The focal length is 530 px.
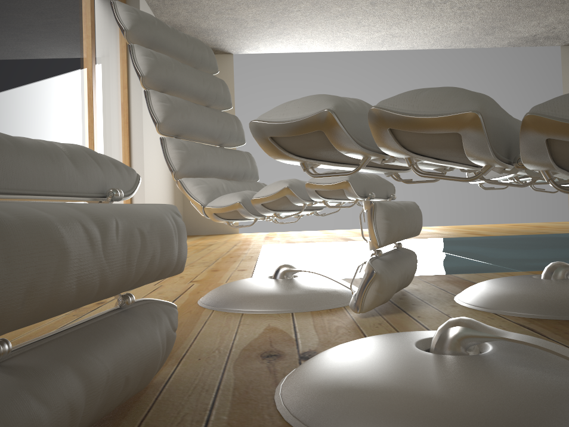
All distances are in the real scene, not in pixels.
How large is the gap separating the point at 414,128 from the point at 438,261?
2227mm

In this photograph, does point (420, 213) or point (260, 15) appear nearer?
point (420, 213)

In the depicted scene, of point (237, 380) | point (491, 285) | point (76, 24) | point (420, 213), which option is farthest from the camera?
point (76, 24)

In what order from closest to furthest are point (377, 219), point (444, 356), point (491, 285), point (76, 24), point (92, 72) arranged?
point (444, 356), point (377, 219), point (491, 285), point (76, 24), point (92, 72)

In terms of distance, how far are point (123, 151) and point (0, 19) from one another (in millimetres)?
2223

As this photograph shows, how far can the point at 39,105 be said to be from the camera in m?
3.14

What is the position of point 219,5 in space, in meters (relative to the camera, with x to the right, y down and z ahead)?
(-0.68, -2.17, 5.44)

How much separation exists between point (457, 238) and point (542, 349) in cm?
383

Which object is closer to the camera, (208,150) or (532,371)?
(532,371)

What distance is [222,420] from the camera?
0.73 meters

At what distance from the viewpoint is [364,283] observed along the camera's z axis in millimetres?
1345

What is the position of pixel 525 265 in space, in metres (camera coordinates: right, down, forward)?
(1.08, 0.23, 2.38)

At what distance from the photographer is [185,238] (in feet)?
2.85

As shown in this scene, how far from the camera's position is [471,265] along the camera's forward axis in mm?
2455

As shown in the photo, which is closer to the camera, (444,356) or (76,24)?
(444,356)

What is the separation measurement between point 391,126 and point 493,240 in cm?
377

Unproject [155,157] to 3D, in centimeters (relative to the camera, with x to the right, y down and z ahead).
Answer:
(-135, -58, 553)

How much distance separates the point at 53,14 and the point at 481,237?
3681mm

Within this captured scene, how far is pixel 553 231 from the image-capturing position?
4.94 m

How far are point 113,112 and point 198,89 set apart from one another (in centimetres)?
302

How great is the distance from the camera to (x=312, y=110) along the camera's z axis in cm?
63

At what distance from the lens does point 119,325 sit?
745mm

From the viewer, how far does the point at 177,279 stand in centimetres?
233
